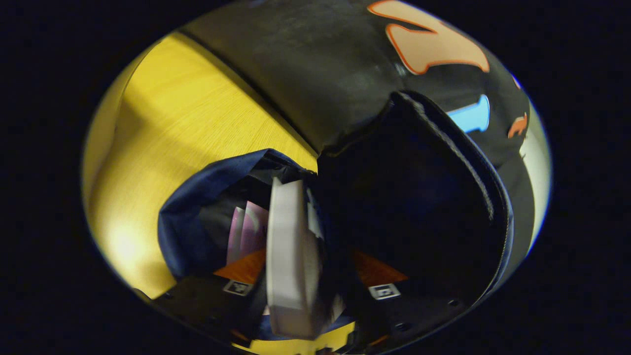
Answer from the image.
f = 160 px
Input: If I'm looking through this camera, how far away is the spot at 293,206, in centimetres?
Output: 9.0 centimetres.
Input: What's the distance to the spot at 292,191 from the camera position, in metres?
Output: 0.096 metres.
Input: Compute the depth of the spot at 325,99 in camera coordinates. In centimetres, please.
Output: 29.7 centimetres.
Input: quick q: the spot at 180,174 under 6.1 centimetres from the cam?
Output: No.
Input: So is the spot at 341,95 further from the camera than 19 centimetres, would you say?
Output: Yes.
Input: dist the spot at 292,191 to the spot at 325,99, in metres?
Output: 0.289 metres.
